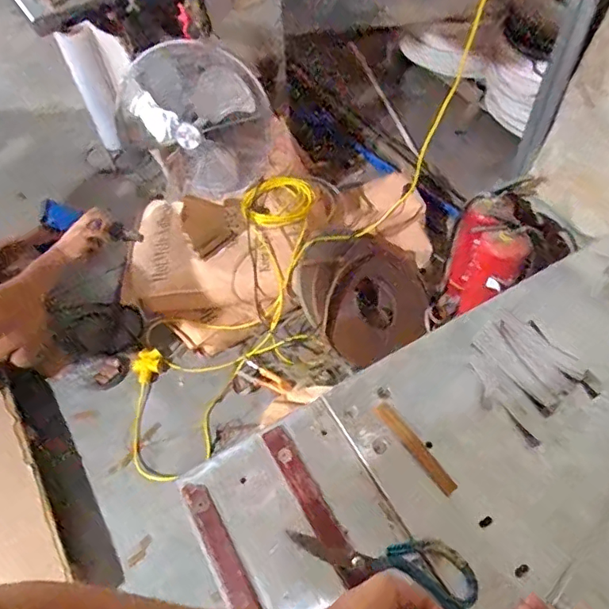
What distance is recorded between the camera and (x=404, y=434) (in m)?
0.690

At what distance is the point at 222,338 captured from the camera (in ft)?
5.551

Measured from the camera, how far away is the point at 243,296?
1693 millimetres

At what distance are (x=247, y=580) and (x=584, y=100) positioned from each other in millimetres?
1254

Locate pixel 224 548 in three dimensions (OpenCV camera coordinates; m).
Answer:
(-0.096, 0.292, 0.638)

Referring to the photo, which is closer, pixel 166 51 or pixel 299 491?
pixel 299 491

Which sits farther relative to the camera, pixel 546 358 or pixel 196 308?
pixel 196 308

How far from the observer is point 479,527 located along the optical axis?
2.061 feet

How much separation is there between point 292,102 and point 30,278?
114.5 centimetres

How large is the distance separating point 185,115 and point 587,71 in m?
1.115

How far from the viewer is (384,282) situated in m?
1.630

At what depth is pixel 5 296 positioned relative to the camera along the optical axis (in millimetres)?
1243

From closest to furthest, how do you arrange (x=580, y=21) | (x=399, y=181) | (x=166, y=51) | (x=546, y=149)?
(x=580, y=21), (x=546, y=149), (x=166, y=51), (x=399, y=181)

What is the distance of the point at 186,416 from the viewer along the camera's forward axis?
163.0 cm

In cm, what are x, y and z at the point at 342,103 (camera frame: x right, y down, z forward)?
(14.5, -77.4, 205.4)

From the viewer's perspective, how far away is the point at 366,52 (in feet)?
7.075

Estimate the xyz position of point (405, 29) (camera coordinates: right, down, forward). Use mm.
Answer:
(415, -1129, 2191)

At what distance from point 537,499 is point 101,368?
1.397m

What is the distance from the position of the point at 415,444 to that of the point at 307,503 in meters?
0.157

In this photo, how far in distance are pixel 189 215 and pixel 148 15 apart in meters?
0.565

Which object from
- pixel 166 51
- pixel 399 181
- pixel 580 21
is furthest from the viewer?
pixel 399 181

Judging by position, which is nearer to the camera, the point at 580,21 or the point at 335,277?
the point at 580,21

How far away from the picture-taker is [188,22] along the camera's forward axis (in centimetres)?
154.0
